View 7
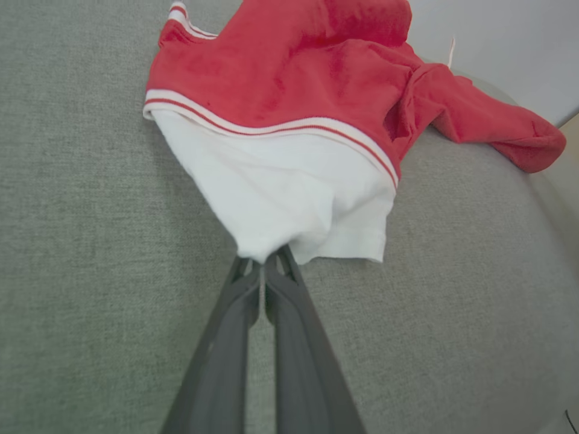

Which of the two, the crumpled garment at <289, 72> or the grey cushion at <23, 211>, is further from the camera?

crumpled garment

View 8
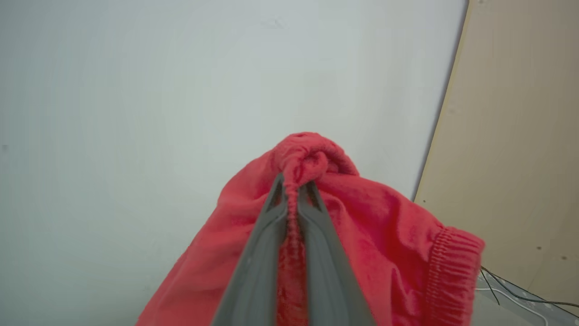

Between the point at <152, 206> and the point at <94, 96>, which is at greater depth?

point at <152, 206>

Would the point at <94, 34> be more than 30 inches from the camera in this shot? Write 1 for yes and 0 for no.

0

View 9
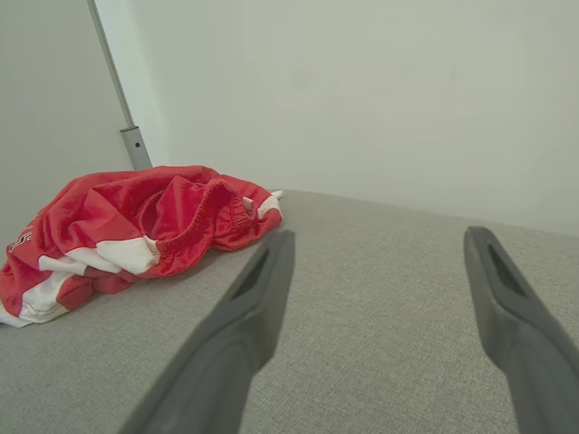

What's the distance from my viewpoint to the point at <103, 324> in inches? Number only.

15.4

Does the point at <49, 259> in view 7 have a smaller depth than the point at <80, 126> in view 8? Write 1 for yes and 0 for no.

1

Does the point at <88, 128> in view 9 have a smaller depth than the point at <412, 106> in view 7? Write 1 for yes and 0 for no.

0

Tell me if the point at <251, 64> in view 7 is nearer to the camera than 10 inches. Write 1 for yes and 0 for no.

1

